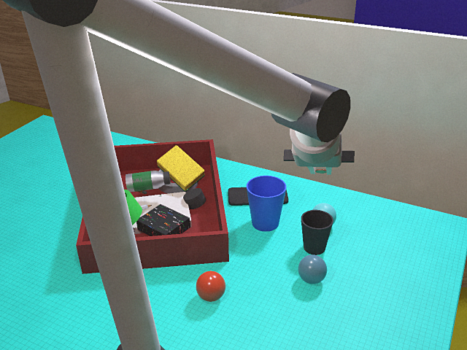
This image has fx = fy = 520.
Question: Depth-wise, pixel column 149, row 15 or the cap at column 194, row 198: which comes first?
Answer: pixel column 149, row 15

Question: Depth-wise, pixel column 329, row 95 or pixel column 393, row 256: which comes first?
Answer: pixel column 329, row 95

Question: Depth-wise, pixel column 283, row 184 or pixel column 465, row 318: which comes first?
Answer: pixel column 283, row 184

Question: How far off is the cup at column 313, row 235 from whoever took this picture? Roughly is fine. Write numbers in words.
Answer: one hundred six centimetres

Question: Need depth of the box at column 163, row 222 from the camera. Roughly is fine. Write numbers in words.
Answer: one hundred twelve centimetres

Question: How far would I have to move to get from the cup at column 313, row 235 to the box at column 163, row 222 in a straight line? Roughly is fine. Write numbers in words.
Answer: thirty-two centimetres

Question: does pixel column 223, row 247 exceed 200 centimetres in distance from the camera
Answer: no

